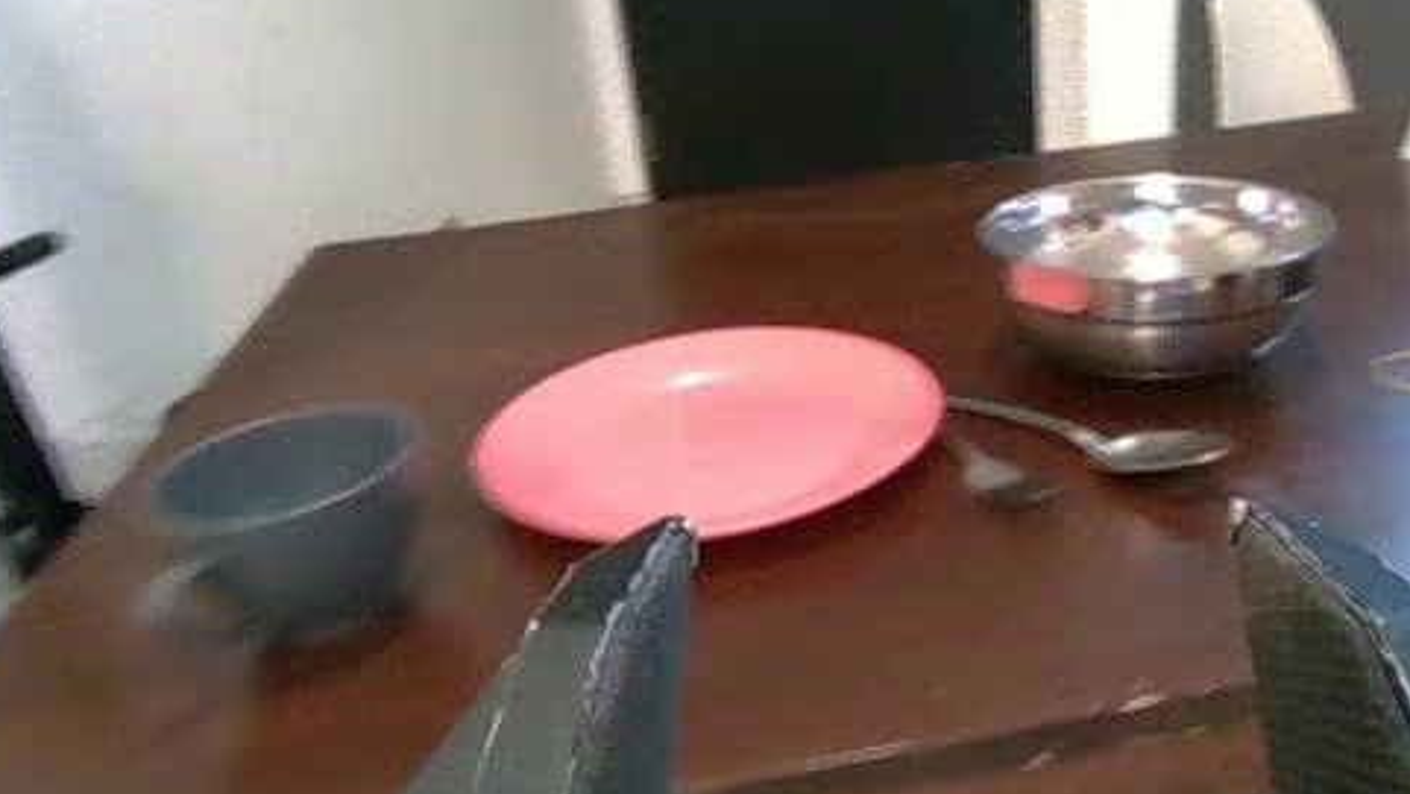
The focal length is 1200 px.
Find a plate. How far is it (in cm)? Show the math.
Location: (713, 429)
Edge pixels: (474, 475), (946, 396)
Apparent size = √((946 - 474)² + (475 - 396)²) = 479 px
Real size ≈ 21.2 cm
Distance from the camera = focal length × real size / apparent size = 1200 × 21.2 / 479 = 53.1 cm
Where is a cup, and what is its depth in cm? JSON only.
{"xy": [288, 520], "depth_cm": 40.4}
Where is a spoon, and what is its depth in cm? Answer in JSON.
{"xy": [1089, 440], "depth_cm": 52.5}
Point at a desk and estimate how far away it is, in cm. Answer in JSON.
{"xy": [883, 660], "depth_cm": 41.6}
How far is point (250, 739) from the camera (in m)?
0.401
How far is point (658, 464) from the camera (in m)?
0.549
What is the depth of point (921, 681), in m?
0.405
